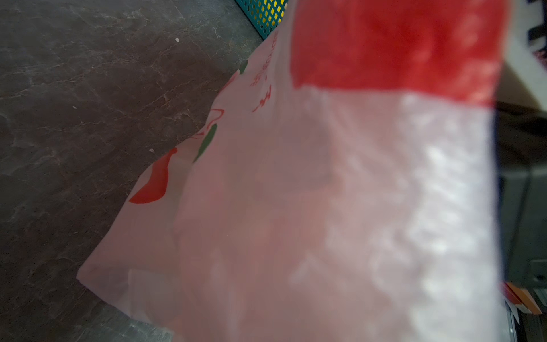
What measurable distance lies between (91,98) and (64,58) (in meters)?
0.050

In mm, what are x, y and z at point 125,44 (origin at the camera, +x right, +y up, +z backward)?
(-190, 153, -249)

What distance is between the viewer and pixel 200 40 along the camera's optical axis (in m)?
0.319

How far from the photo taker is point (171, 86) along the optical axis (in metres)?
0.263

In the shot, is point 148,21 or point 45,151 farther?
point 148,21

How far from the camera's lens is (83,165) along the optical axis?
0.186 meters

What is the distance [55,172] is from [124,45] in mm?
170

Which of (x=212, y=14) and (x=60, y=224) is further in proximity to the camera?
(x=212, y=14)

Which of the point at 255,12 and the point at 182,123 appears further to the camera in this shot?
the point at 255,12

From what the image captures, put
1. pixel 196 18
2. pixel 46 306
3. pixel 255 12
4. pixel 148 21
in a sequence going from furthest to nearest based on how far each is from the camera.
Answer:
pixel 255 12 → pixel 196 18 → pixel 148 21 → pixel 46 306

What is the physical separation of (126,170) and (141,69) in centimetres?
13.2

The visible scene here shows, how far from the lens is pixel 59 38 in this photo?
212 millimetres

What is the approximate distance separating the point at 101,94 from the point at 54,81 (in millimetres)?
38

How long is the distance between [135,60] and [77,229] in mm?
200

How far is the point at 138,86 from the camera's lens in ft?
0.787

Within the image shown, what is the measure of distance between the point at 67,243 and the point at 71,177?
0.056 m

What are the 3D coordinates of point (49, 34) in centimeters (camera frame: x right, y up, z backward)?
(-24.1, 13.7, -20.9)

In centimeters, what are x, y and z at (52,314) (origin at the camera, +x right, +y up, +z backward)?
(-16.7, -10.3, -14.6)

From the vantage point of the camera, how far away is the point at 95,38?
23.2 centimetres

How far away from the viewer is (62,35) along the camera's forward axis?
0.705 ft

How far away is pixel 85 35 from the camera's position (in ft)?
0.747

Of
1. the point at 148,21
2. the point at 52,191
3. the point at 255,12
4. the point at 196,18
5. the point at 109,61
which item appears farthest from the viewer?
the point at 255,12

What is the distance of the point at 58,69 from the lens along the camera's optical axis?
7.96 inches
